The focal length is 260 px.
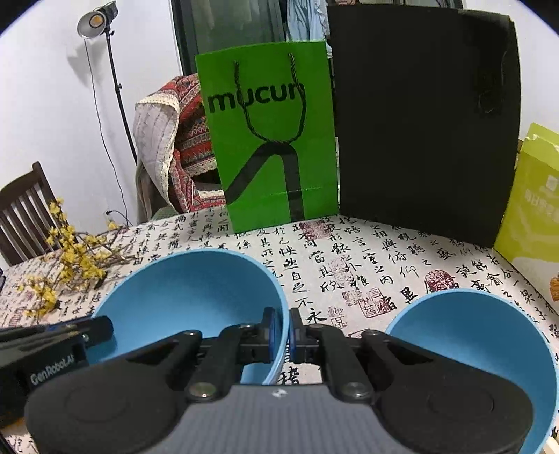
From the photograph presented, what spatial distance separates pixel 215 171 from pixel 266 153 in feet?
2.306

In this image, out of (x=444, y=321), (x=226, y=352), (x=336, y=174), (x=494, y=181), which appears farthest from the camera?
(x=336, y=174)

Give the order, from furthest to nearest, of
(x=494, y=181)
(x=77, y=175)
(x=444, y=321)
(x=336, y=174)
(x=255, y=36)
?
1. (x=255, y=36)
2. (x=77, y=175)
3. (x=336, y=174)
4. (x=494, y=181)
5. (x=444, y=321)

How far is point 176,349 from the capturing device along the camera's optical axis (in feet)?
0.252

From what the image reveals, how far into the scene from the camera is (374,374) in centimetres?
7.2

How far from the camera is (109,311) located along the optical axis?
6.47 inches

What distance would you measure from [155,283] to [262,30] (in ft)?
6.357

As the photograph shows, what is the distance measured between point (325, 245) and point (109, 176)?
67.83 inches

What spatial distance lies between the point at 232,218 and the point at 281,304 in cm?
28.7

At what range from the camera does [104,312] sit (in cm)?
16.0

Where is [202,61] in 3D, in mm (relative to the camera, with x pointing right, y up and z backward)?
(-102, 250, -263)

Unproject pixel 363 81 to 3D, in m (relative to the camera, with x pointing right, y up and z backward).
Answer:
(0.111, 0.227, -0.280)

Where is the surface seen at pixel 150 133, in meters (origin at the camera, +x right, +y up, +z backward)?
(-0.456, 0.416, -0.760)

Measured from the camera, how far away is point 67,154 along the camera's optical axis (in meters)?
1.000

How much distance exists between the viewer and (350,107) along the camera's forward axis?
31.2 cm

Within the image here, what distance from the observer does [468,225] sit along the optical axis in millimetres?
312

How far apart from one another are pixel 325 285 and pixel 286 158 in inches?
7.53

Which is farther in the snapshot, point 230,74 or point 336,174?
point 336,174

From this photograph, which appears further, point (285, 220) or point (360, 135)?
point (285, 220)

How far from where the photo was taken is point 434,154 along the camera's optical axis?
288 mm

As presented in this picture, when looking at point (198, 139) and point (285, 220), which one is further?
point (198, 139)

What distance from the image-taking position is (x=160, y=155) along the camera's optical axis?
738 millimetres

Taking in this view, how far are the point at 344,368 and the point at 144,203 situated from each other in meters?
1.236
